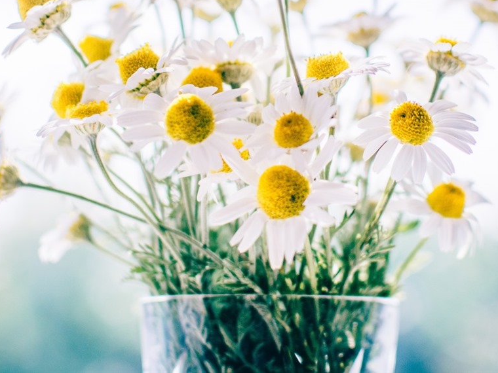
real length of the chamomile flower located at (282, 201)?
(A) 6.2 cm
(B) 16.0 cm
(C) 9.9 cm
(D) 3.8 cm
(D)
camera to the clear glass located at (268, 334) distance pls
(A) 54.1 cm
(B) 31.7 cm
(B)
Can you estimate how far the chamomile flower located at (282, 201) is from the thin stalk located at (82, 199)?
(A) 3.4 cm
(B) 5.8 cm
(B)
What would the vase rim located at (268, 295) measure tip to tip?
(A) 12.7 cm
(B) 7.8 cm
(B)
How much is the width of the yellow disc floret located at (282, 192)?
1.4 cm.
